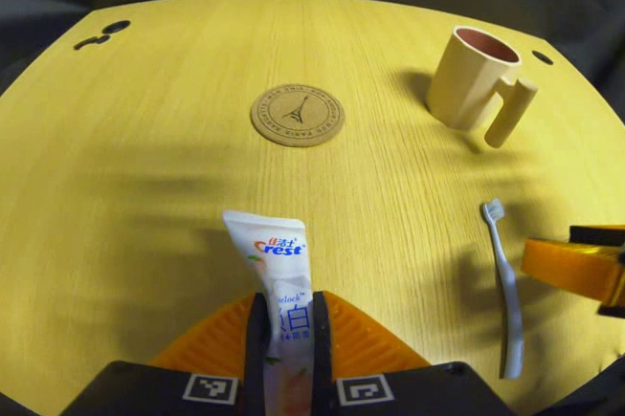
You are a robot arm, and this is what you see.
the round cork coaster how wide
0.093m.

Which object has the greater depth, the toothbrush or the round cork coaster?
The round cork coaster.

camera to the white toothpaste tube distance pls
0.138m.

